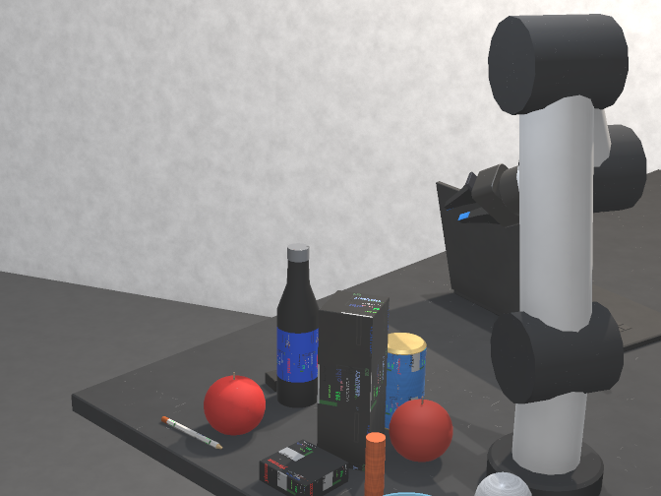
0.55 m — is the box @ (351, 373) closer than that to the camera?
no
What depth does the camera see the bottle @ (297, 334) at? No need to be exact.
Close to 1.4 m.
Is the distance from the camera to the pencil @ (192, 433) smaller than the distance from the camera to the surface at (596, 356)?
no
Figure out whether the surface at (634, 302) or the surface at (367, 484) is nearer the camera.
The surface at (367, 484).
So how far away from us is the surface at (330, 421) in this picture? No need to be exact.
1.3 m from the camera.
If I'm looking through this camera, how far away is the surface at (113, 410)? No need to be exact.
It's about 1.4 m away.
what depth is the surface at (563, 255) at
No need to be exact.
The surface at (563, 255) sits about 1.1 m away.
